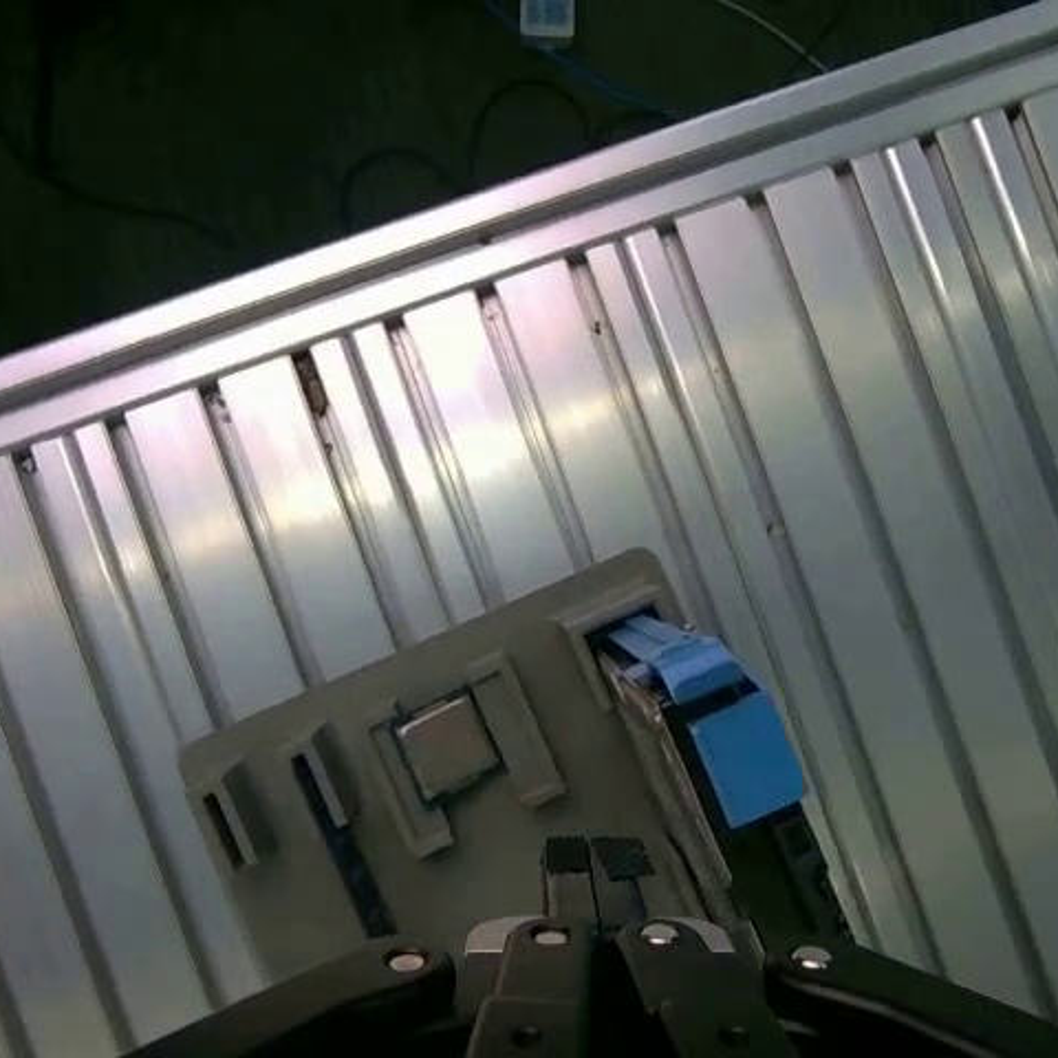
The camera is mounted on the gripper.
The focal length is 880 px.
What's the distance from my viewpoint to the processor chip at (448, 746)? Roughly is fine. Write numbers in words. thirty-four centimetres
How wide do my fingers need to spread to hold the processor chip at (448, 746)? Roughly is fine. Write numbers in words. three centimetres
